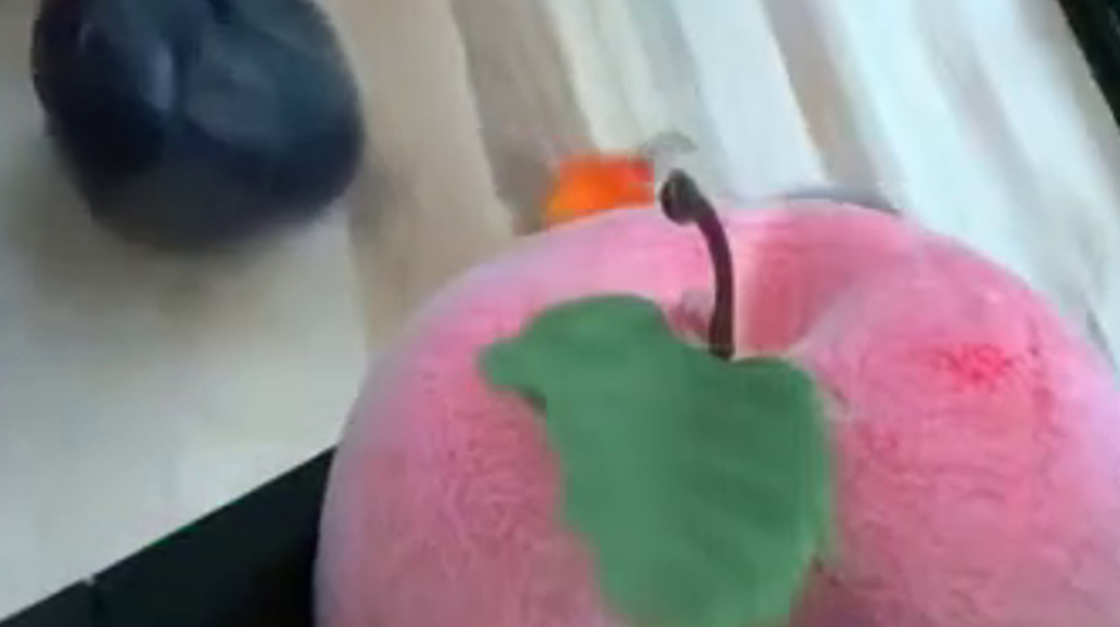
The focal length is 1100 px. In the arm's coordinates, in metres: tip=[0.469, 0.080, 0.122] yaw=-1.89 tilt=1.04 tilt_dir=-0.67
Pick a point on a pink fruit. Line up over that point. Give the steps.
Pink fruit: pixel (750, 537)
Spot straight below the gripper: (736, 497)
Offset right in the image ≈ -0.020 m
Offset up in the image ≈ -0.018 m
Image right, in the arm's axes = (cos(yaw), sin(yaw)) = (cos(-1.89), sin(-1.89)) = (-0.314, -0.949)
Image up, in the arm's axes = (-sin(yaw), cos(yaw)) = (0.949, -0.314)
Move = offset right · image right + offset up · image up = -0.020 · (-0.314, -0.949) + (-0.018) · (0.949, -0.314) = (-0.011, 0.025) m
Goal = tip + move = (0.469, 0.080) + (-0.011, 0.025) = (0.458, 0.105) m
Distance to move = √((-0.011)² + 0.025²) = 0.027 m
Lined up before the move (within 0.02 m)? 0.027 ≥ 0.02, so no
